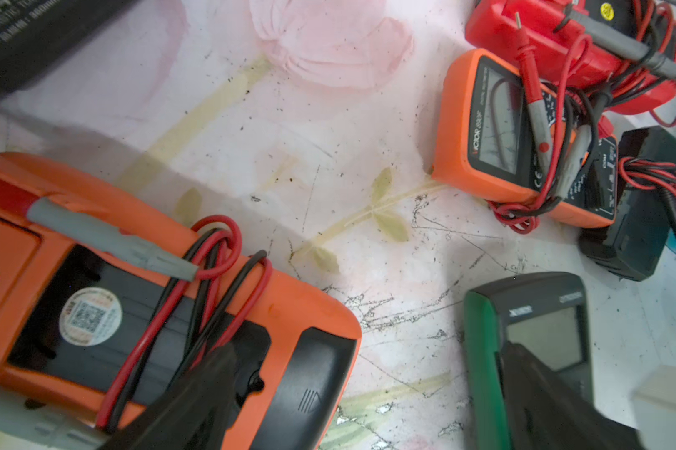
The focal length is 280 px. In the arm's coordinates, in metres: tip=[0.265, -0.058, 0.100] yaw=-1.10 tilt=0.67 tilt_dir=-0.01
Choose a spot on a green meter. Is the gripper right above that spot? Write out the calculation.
Green meter: at (530, 309)
Going straight down, the gripper lands at: (340, 327)
Offset right in the image ≈ 0.125 m
Offset up in the image ≈ -0.003 m
Image right, in the arm's axes = (cos(yaw), sin(yaw)) = (cos(-1.10), sin(-1.10)) = (0.454, -0.891)
Image up, in the arm's axes = (-sin(yaw), cos(yaw)) = (0.891, 0.454)
Move = offset right × image right + offset up × image up = 0.125 × (0.454, -0.891) + (-0.003) × (0.891, 0.454) = (0.054, -0.113) m
Target = tip + move = (0.265, -0.058) + (0.054, -0.113) = (0.319, -0.171) m
Length of the move = √(0.054² + (-0.113)²) = 0.125 m
Lined up (within 0.02 m)? 0.125 ≥ 0.02, so no
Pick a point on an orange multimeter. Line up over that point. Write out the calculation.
Orange multimeter: at (486, 159)
Going straight down, the gripper lands at: (340, 327)
Offset right in the image ≈ 0.087 m
Offset up in the image ≈ 0.083 m
Image right, in the arm's axes = (cos(yaw), sin(yaw)) = (cos(-1.10), sin(-1.10)) = (0.454, -0.891)
Image up, in the arm's axes = (-sin(yaw), cos(yaw)) = (0.891, 0.454)
Move = offset right × image right + offset up × image up = 0.087 × (0.454, -0.891) + 0.083 × (0.891, 0.454) = (0.113, -0.040) m
Target = tip + move = (0.265, -0.058) + (0.113, -0.040) = (0.378, -0.098) m
Length of the move = √(0.113² + (-0.040)²) = 0.120 m
Lined up already (within 0.02 m)? 0.120 ≥ 0.02, so no
